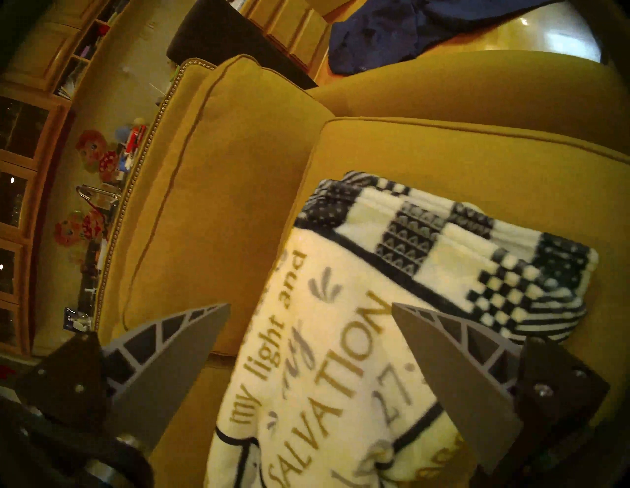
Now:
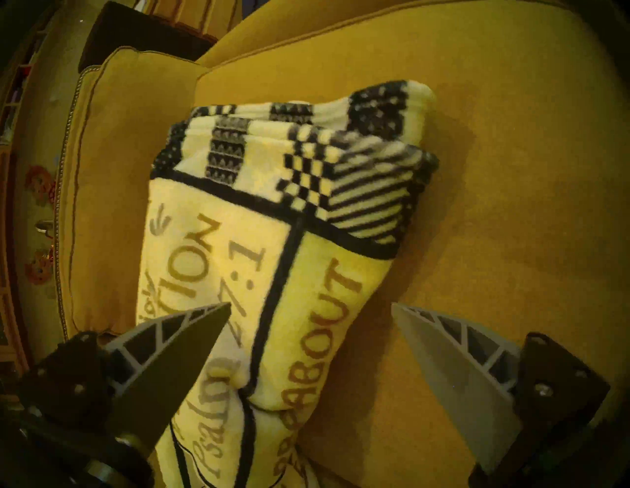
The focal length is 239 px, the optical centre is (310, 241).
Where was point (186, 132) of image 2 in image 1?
[358, 199]
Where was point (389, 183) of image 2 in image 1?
[565, 326]
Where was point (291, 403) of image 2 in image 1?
[419, 477]
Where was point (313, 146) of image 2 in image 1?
[518, 277]
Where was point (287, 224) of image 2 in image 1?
hidden
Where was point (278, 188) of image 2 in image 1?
[468, 298]
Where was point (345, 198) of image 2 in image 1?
[534, 329]
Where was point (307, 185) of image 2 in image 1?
[498, 305]
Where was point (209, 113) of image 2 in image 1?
[379, 185]
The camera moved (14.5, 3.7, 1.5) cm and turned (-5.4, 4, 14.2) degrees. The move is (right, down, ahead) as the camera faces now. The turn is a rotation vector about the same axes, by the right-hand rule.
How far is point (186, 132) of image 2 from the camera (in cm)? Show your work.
Same point in image 1: (358, 199)
Lens distortion: too large to triangulate
Depth by eye ≈ 23.5 cm
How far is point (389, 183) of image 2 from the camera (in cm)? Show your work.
Same point in image 1: (565, 326)
Lens distortion: too large to triangulate
Depth by eye ≈ 14.1 cm
